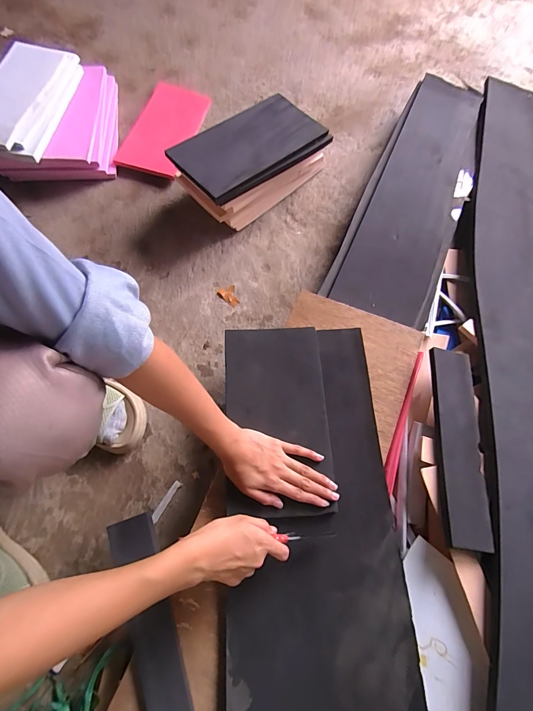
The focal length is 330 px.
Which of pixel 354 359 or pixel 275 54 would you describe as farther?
pixel 275 54

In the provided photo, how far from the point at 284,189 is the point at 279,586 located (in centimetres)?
72.8

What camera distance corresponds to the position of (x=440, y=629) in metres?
0.424

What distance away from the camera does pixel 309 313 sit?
23.40 inches

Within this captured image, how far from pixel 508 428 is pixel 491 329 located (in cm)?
17.0

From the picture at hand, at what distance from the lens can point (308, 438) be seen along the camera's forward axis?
19.09 inches

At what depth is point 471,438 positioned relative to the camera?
1.605 ft

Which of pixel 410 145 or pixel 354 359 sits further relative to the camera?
pixel 410 145

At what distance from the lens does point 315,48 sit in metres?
0.977

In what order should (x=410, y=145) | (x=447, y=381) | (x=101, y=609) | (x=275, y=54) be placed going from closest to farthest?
(x=101, y=609), (x=447, y=381), (x=410, y=145), (x=275, y=54)

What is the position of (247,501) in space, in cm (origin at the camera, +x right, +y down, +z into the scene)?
(-2.8, 21.0, 47.3)

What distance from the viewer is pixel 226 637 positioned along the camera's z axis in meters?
0.409

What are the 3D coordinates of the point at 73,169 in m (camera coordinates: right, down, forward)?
(-0.417, -0.398, 0.712)

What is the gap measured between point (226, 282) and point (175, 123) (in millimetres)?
459

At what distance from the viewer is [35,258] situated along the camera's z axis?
0.733ft

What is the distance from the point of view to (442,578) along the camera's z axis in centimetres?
44.2

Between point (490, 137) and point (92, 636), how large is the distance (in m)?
1.104

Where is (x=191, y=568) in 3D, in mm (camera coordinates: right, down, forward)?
(-78, 221, 337)

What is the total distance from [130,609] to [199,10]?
1487 mm

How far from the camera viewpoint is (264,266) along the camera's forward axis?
70.2 centimetres

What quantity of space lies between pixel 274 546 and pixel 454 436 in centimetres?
29.7

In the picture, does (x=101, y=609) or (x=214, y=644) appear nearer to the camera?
(x=101, y=609)

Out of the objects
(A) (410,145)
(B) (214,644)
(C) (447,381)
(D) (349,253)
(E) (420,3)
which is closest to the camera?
(B) (214,644)
